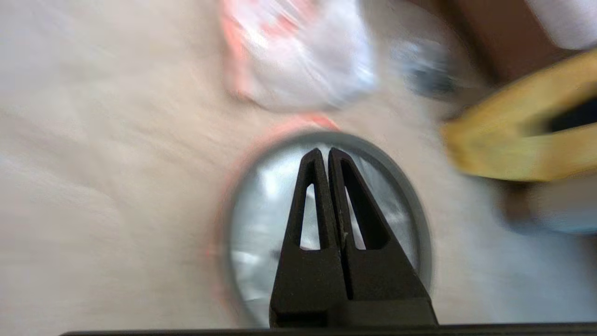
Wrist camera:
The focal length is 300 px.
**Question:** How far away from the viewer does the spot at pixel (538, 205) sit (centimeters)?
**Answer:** 76.2 centimetres

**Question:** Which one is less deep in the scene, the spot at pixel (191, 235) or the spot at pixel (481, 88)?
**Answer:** the spot at pixel (191, 235)

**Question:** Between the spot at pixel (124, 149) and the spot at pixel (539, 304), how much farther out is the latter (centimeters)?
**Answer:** 23.8 centimetres

